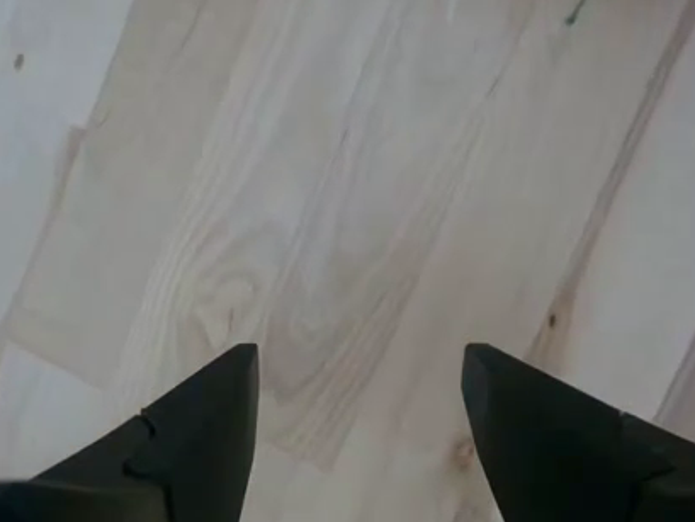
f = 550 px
In camera coordinates, pixel (327, 138) has a depth of 20.3 cm.
The distance between the camera and pixel (7, 104) comes out to 21.3 cm.
Pixel (357, 215) and pixel (165, 192) sit about 7.4 cm from each other.
Taking depth into account, pixel (7, 104) and pixel (617, 347) are 24.8 cm apart.
Along the camera's viewing axis, pixel (656, 2) is 19.4 cm out.
Seen from the camera, pixel (19, 424) lies at a depth of 21.3 cm.
